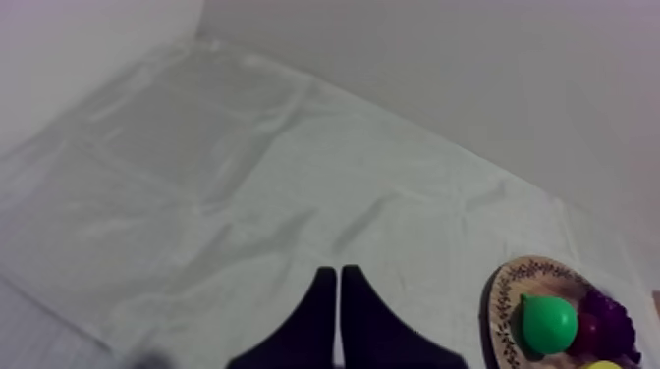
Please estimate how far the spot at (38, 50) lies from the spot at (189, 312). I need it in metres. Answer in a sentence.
Between the spot at (38, 50) and the spot at (189, 312), the distance is 0.356 metres.
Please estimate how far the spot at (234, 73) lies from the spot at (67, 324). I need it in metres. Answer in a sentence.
Between the spot at (234, 73) and the spot at (67, 324), the distance is 0.483 metres.
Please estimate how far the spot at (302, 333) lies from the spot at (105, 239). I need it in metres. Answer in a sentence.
Between the spot at (302, 333) and the spot at (105, 239), the distance is 0.306 metres.
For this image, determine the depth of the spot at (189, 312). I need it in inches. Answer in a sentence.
Along the camera's viewing axis, the spot at (189, 312) is 11.2 inches out.
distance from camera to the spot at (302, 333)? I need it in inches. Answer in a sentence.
From the viewpoint of this photo, the spot at (302, 333) is 3.1 inches away.
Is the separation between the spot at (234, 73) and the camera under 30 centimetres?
Nope.
